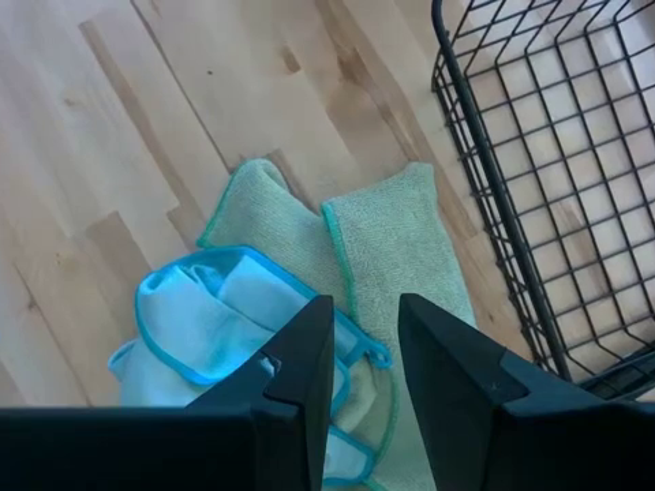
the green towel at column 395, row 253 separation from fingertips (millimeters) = 179
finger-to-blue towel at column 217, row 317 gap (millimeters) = 198
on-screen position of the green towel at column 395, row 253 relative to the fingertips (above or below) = above
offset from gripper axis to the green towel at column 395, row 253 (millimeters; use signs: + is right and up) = 28, -50
